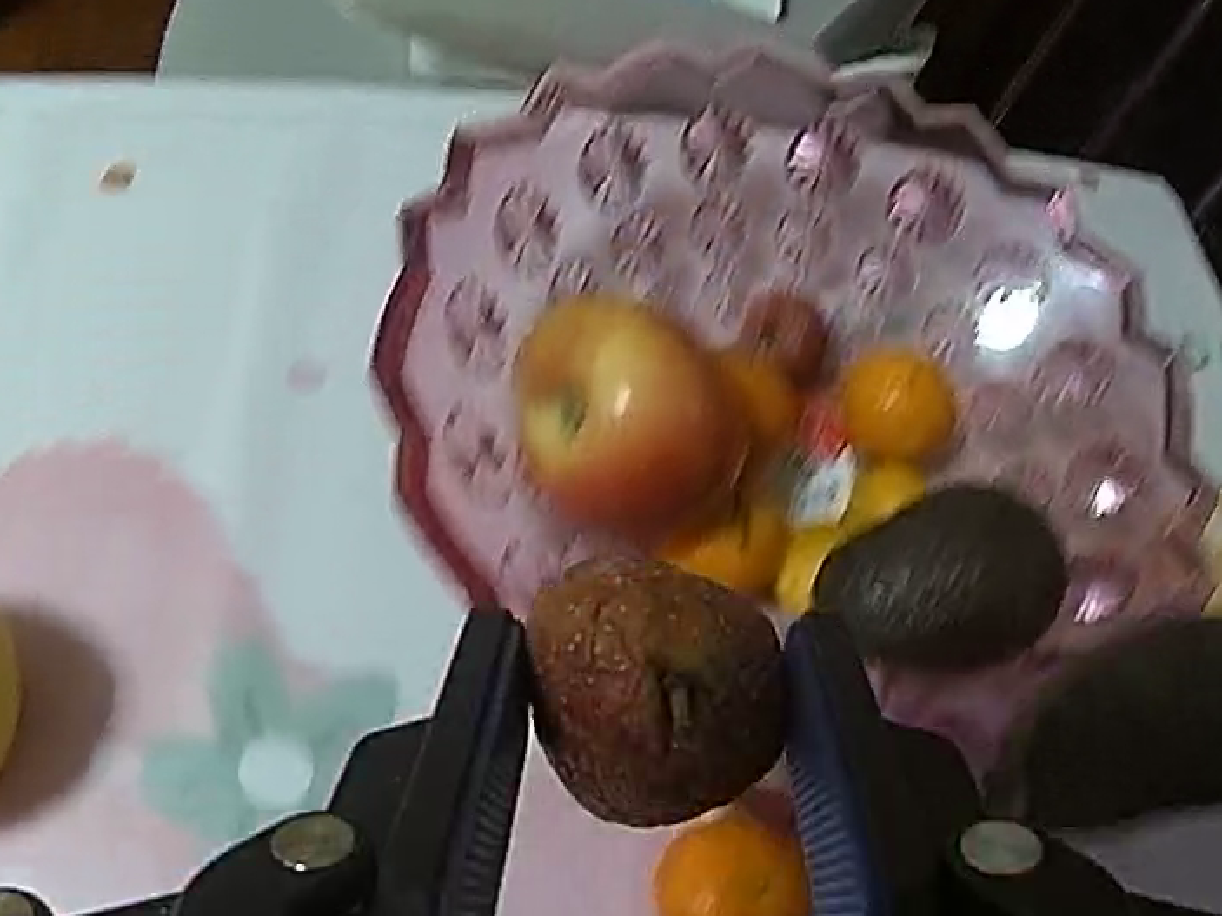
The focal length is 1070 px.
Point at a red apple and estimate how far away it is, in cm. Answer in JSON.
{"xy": [621, 416], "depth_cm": 27.4}
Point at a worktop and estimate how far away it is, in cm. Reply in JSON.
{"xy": [91, 311], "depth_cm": 33.1}
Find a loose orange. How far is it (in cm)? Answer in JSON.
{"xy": [734, 889], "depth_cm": 25.9}
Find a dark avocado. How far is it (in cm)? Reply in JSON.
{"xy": [943, 581], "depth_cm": 28.4}
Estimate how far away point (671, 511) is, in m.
0.289
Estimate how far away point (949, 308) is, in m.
0.393
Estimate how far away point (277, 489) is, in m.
0.319
